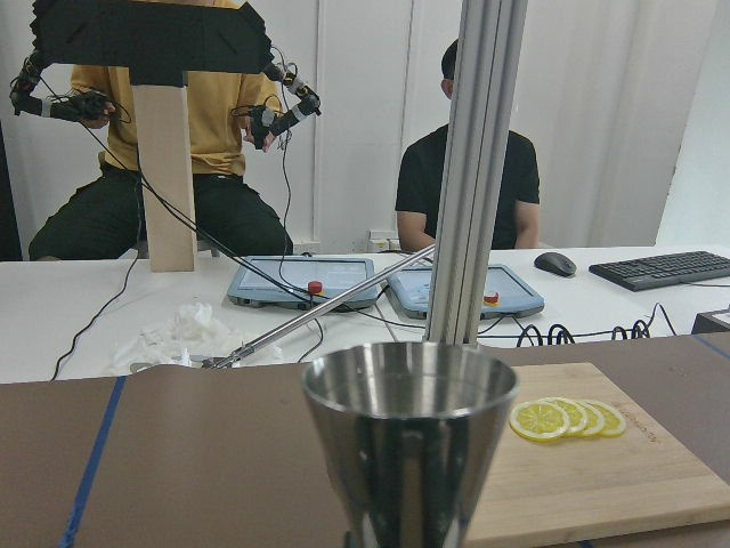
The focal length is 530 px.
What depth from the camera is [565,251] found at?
4.892 feet

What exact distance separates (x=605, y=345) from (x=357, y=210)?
196.5 centimetres

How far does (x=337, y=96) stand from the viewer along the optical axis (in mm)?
2409

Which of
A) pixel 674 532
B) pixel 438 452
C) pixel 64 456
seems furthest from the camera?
pixel 64 456

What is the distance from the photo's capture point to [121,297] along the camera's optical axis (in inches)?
41.43

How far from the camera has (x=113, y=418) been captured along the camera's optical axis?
0.540 meters

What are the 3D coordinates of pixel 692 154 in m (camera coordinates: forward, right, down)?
(2.187, 1.354, -0.506)

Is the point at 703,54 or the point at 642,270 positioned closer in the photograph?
the point at 642,270

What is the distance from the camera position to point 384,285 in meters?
1.168

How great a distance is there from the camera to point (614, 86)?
95.51 inches

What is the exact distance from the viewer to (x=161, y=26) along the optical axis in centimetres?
100.7

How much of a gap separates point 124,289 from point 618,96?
2.291m

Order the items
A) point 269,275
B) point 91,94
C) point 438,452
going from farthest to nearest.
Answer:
point 91,94
point 269,275
point 438,452

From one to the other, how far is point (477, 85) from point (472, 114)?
3.0 cm

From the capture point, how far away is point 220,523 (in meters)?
0.427

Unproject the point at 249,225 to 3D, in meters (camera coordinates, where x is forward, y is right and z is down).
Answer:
(1.415, -0.311, -0.137)

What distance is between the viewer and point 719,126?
2.164 metres

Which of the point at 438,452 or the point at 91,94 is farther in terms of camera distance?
the point at 91,94

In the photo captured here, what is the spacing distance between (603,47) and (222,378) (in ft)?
8.271

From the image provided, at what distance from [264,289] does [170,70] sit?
1.534 feet

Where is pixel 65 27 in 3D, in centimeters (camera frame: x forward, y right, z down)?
(97.9, -55.7, -46.2)

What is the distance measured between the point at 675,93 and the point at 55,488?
8.150 ft

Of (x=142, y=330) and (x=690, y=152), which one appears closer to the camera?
(x=142, y=330)
